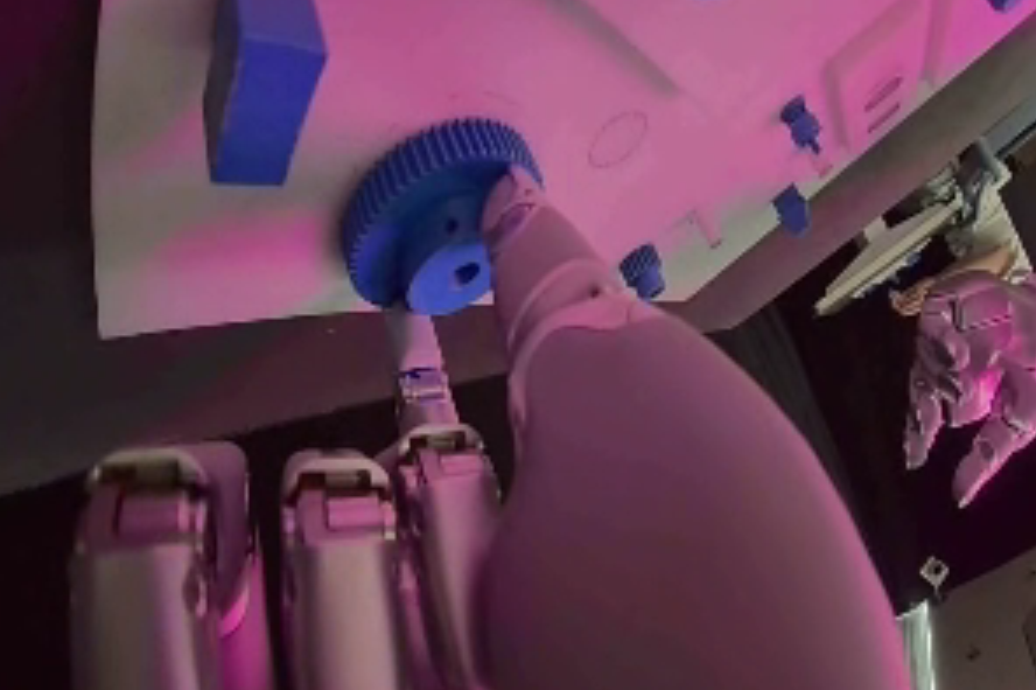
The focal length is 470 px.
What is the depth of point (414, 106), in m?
0.10
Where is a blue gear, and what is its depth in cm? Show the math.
Position in the image: (414, 222)
Edges: (390, 303), (479, 121)
Size in the image = √((479 − 390)² + (303 − 121)²) = 203 px
Actual size ≈ 5.3 cm
Distance = focal length × actual size ÷ size in the image = 470 × 5.3 ÷ 203 = 12.3 cm
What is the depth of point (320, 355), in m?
0.19
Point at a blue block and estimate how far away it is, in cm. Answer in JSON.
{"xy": [267, 40], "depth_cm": 5.0}
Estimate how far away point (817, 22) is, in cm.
13.2
